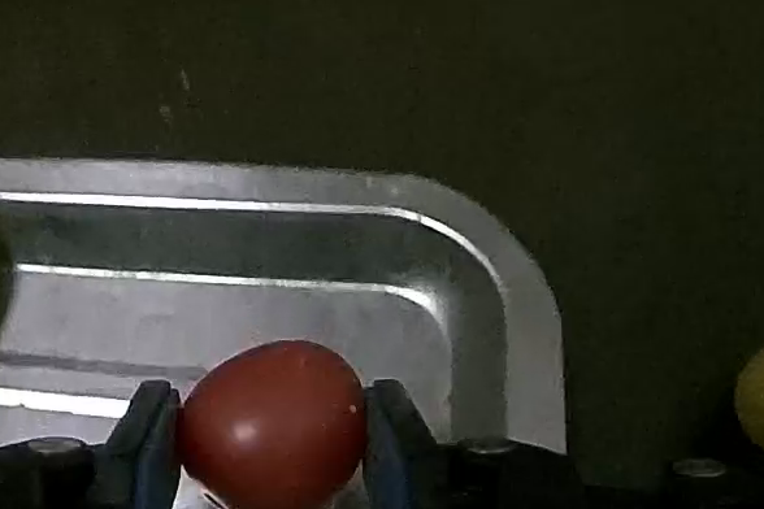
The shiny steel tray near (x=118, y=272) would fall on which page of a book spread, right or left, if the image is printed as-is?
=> Left.
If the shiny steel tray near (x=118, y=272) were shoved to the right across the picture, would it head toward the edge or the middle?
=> The middle.
